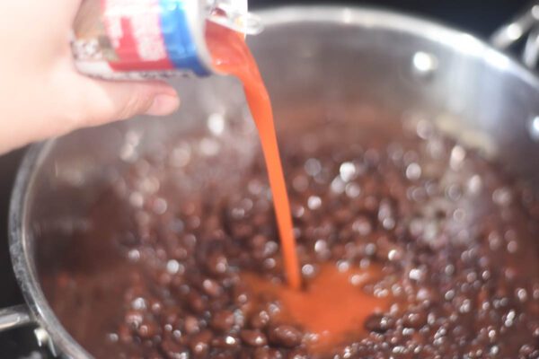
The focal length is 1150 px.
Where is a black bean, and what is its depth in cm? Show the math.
Pixel: (285, 336)
Endpoints: (268, 334), (302, 338)
Apparent span = √((302 - 268)² + (338 - 334)²) = 34 px
True span ≈ 1.4 cm
Depth = focal length · true span / apparent span = 1150 · 1.4 / 34 = 47.4 cm
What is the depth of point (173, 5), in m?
0.375
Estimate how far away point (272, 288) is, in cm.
49.7
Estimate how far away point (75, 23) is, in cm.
39.2
